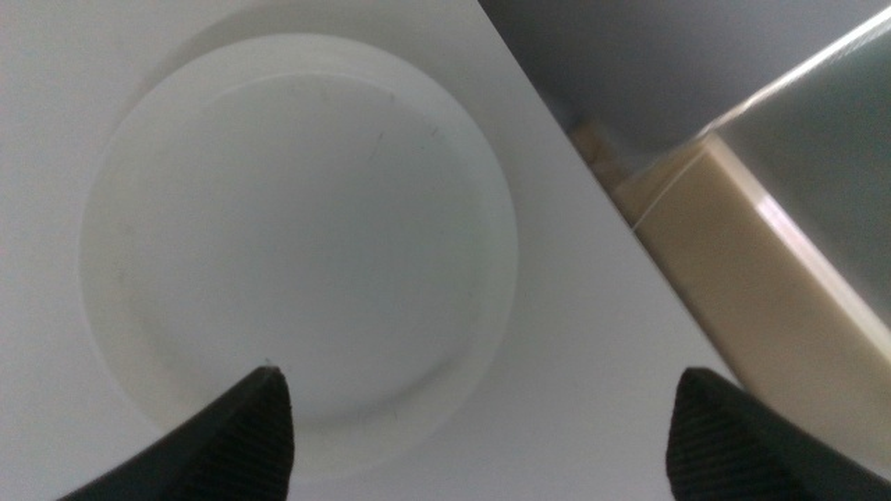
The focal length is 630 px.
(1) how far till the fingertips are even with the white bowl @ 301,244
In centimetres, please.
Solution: 15.8 centimetres
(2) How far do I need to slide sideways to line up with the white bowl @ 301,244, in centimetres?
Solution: 6.9 centimetres to the left
